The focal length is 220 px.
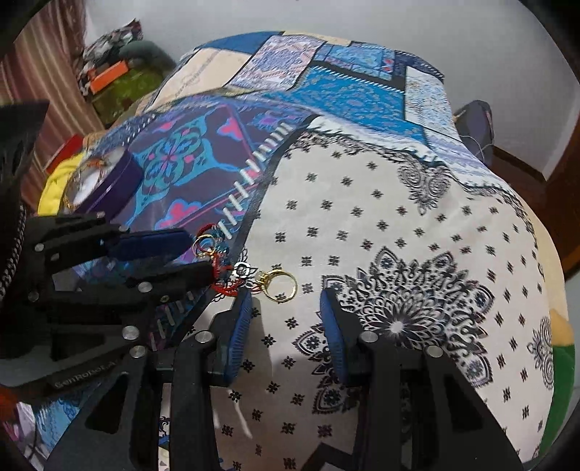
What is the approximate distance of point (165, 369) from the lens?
61 millimetres

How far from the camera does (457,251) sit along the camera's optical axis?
97 millimetres

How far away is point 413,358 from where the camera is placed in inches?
2.47

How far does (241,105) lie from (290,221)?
15.9cm

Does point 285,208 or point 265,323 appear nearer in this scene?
point 265,323

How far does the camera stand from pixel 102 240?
0.323 feet

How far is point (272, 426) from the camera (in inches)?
3.05

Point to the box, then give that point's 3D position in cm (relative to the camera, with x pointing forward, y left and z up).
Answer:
[109,181], at (14.6, 14.9, 5.0)

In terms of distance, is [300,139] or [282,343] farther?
[300,139]

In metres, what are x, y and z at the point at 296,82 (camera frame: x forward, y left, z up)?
(0.390, -0.030, 0.334)

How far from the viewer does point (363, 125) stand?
10.24 inches

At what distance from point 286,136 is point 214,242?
0.10 m

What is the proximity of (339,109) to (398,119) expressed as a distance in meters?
0.11

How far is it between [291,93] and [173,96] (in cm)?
29.6

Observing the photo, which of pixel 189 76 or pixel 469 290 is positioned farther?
pixel 189 76

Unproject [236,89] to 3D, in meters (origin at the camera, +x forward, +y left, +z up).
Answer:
(0.312, 0.078, 0.254)

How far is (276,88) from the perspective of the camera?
0.38m

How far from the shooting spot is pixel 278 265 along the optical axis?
5.40 inches
